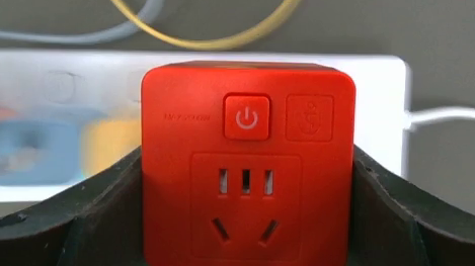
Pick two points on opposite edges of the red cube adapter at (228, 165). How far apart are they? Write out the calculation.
Physical size ≈ 5.8 cm
Opposite edges: (143, 163), (351, 170)
Apparent size = √((351 - 143)² + (170 - 163)²) = 208 px
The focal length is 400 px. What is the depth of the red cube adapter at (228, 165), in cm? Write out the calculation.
Distance = focal length × physical size / apparent size = 400 × 5.8 / 208 = 11.2 cm
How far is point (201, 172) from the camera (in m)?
0.110
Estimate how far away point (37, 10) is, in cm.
22.2
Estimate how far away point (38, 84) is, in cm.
19.7
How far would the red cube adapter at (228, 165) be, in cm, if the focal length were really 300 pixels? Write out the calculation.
Distance = focal length × physical size / apparent size = 300 × 5.8 / 208 = 8.4 cm
